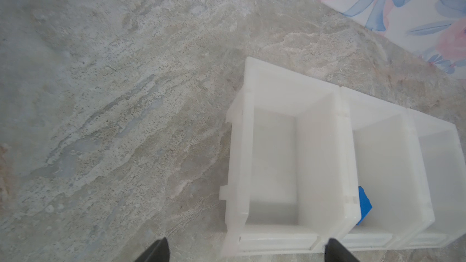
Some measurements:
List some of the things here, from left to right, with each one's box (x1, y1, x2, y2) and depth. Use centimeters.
white plastic bin: [220, 57, 360, 256], 25.8 cm
white plastic bin: [336, 87, 434, 250], 26.2 cm
blue object: [357, 186, 372, 225], 25.4 cm

